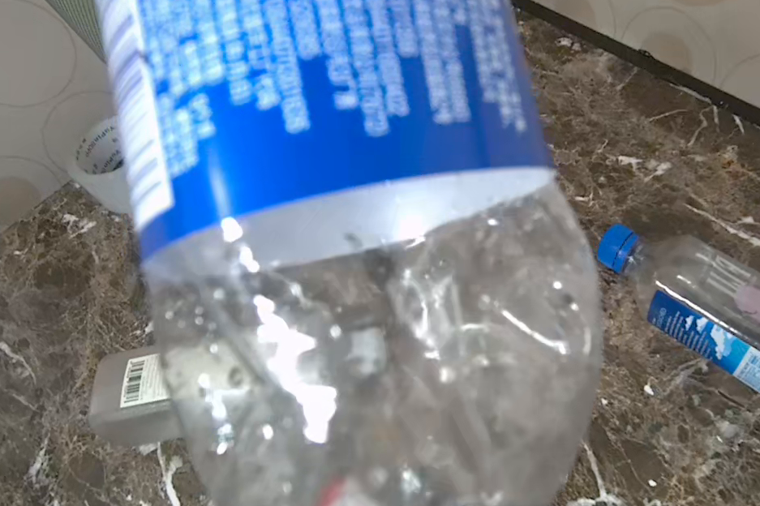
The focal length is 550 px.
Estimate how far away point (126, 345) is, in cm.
46.6
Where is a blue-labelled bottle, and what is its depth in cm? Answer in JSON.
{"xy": [330, 159], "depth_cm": 6.0}
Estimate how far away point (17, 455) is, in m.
0.43
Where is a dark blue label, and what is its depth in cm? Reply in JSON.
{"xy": [308, 27], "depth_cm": 6.1}
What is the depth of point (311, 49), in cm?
6.1
